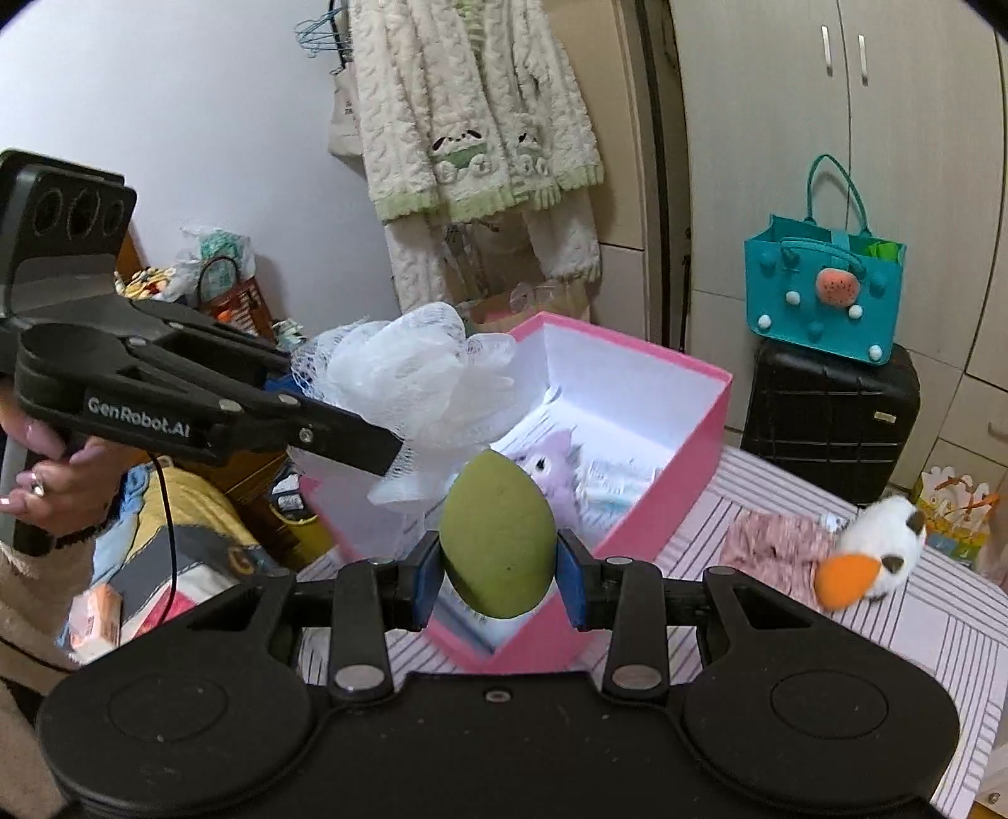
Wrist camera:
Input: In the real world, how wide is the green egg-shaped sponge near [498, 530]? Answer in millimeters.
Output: The green egg-shaped sponge near [498, 530] has a width of 33 mm.
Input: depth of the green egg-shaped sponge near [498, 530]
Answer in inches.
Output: From the viewpoint of this photo, the green egg-shaped sponge near [498, 530] is 5.0 in away.
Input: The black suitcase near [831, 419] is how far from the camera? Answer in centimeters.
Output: Measured from the camera, the black suitcase near [831, 419] is 72.7 cm away.
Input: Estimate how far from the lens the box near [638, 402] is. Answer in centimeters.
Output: Seen from the camera, the box near [638, 402] lies at a depth of 43.0 cm.
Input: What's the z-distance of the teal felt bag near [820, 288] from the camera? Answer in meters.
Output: Seen from the camera, the teal felt bag near [820, 288] lies at a depth of 0.620 m.
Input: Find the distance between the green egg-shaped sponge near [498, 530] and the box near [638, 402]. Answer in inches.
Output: The estimated distance from the box near [638, 402] to the green egg-shaped sponge near [498, 530] is 13.2 in.
